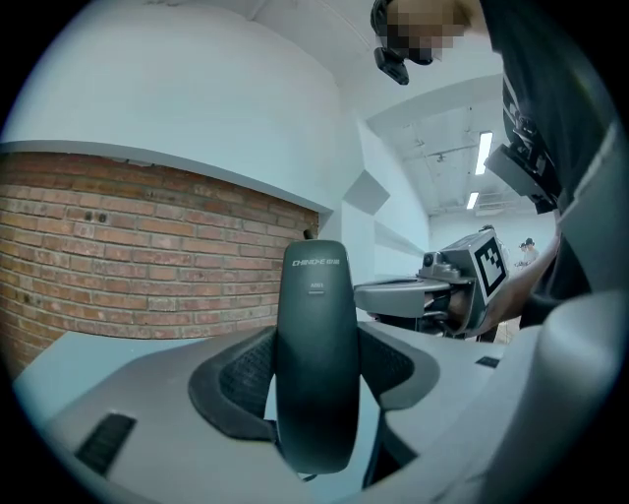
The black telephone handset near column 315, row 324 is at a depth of 9.5 cm.
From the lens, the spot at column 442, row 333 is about 12.6 cm away.
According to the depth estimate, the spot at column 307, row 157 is 69.0 cm from the camera.
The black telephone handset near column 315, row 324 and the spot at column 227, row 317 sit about 62.3 cm from each other.
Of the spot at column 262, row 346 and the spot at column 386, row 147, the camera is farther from the spot at column 386, row 147.
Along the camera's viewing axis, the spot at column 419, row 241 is 260.1 cm out.
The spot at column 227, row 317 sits 54.8 cm from the camera.
